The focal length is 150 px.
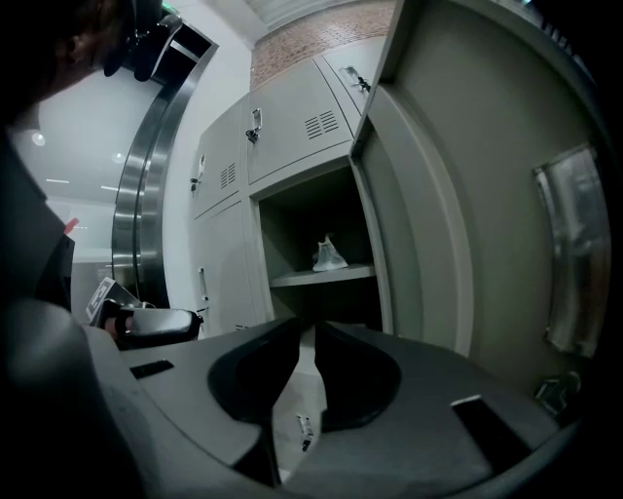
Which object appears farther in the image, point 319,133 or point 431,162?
point 319,133

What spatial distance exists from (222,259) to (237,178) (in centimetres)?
22.9

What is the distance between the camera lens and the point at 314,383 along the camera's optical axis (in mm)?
262

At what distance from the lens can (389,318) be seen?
0.214 meters

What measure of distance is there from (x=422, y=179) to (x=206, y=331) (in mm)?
680

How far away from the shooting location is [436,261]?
10.5 cm

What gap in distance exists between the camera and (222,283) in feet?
1.233

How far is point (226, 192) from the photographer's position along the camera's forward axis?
37.7 cm

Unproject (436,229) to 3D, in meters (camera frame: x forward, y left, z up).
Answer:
(0.099, -0.104, 0.015)

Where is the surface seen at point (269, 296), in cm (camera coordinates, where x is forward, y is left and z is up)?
(33.4, 9.9, -11.7)

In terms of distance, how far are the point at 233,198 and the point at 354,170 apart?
1.034 ft

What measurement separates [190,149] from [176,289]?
63.0 cm

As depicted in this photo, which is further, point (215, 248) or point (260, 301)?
point (215, 248)

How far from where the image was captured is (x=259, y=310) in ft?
1.052

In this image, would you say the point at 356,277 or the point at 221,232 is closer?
the point at 356,277

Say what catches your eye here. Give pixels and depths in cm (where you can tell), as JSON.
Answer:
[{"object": "pale crumpled bag", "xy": [329, 256], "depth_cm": 38.1}, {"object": "steel column", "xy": [135, 214]}]

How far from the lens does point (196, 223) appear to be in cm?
44.7

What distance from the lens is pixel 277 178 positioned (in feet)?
1.001
